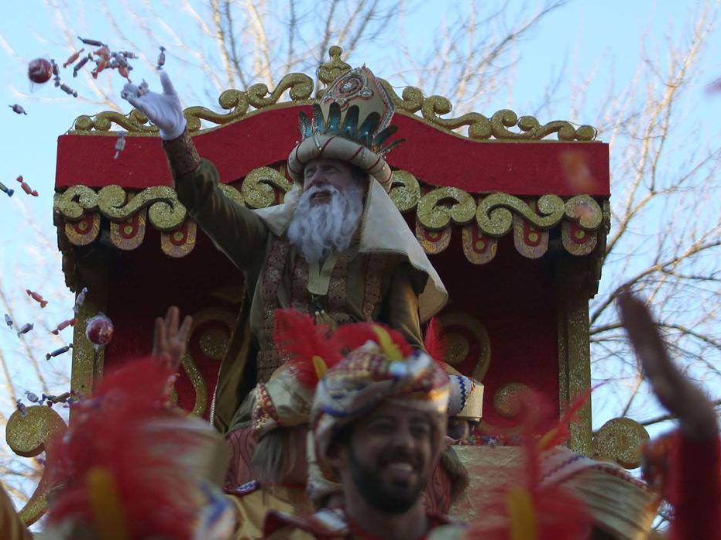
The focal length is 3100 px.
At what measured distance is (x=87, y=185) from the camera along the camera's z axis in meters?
13.9

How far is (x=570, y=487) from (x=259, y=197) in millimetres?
6413

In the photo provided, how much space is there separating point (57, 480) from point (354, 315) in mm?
4780

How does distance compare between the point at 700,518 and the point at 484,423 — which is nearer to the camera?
the point at 700,518

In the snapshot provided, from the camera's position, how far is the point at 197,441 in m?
6.73

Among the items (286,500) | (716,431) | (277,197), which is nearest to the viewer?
(716,431)

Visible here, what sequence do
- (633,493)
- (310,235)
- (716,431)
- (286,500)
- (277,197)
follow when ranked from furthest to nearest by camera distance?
(277,197), (310,235), (286,500), (633,493), (716,431)

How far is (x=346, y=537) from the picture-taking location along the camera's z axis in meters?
7.35

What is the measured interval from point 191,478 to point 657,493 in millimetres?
1335

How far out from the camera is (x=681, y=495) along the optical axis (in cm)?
559

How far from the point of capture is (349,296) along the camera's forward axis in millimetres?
11703

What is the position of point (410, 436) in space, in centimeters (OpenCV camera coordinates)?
(12, 39, 731)

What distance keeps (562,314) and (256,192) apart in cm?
168

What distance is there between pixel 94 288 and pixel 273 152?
1.06m

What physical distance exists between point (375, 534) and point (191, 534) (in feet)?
3.84

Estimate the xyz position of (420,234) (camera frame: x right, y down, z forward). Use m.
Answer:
(0.27, -0.16, 13.78)

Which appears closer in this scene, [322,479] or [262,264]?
[322,479]

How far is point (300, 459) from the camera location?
9.81m

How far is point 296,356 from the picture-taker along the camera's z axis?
9.35 meters

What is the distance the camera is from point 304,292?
38.6 ft

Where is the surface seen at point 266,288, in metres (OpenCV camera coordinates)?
(-0.36, 0.07, 11.76)

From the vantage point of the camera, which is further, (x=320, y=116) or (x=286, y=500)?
(x=320, y=116)

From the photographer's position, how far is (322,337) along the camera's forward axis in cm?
898
